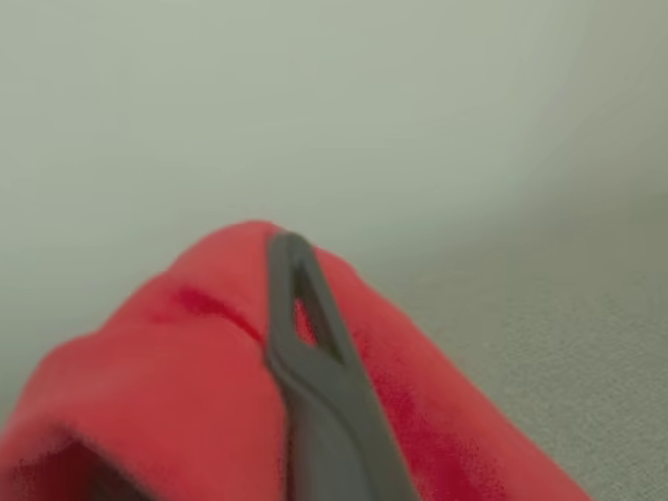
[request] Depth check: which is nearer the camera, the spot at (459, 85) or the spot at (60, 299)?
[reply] spot at (60, 299)
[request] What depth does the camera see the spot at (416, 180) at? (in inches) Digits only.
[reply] 32.8
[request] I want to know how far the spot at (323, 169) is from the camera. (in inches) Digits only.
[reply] 30.2
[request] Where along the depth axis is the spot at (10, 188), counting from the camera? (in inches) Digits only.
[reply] 24.4
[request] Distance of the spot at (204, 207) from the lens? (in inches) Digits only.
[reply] 28.3
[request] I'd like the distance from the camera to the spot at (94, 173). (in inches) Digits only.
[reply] 25.6
